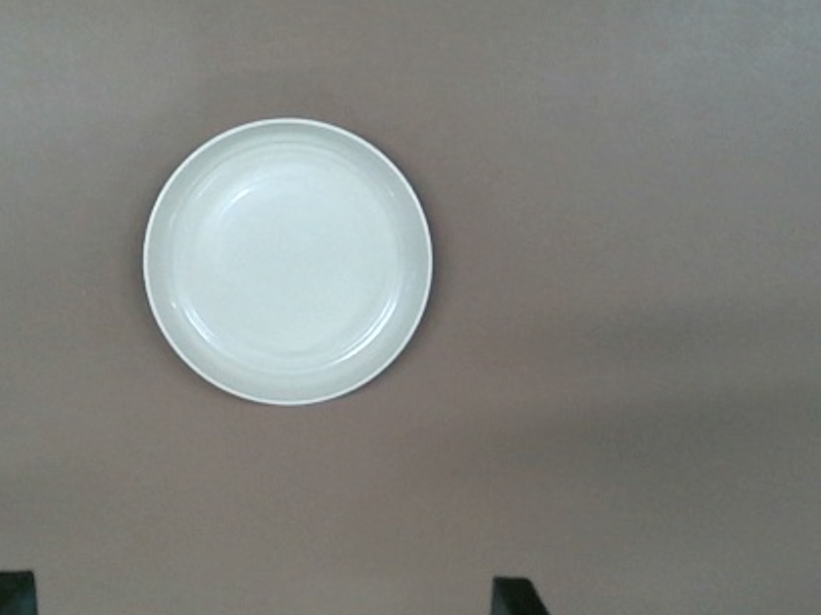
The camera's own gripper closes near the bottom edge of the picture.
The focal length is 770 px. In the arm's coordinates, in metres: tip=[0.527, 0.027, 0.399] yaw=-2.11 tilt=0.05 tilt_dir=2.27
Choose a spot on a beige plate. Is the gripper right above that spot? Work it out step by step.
Beige plate: at (287, 261)
Going straight down, the gripper lands at: (309, 307)
Offset right in the picture ~ -0.015 m
Offset up in the picture ~ 0.034 m
Picture right, in the arm's axes = (cos(yaw), sin(yaw)) = (cos(-2.11), sin(-2.11)) = (-0.513, -0.858)
Picture up, in the arm's axes = (-sin(yaw), cos(yaw)) = (0.858, -0.513)
Move = offset right * picture right + offset up * picture up = -0.015 * (-0.513, -0.858) + 0.034 * (0.858, -0.513) = (0.037, -0.005) m
New position = tip + move = (0.527, 0.027) + (0.037, -0.005) = (0.564, 0.022) m
Length of the move = sqrt(0.037**2 + (-0.005)**2) = 0.037 m
Lined up (within 0.02 m)? 0.037 >= 0.02, so no
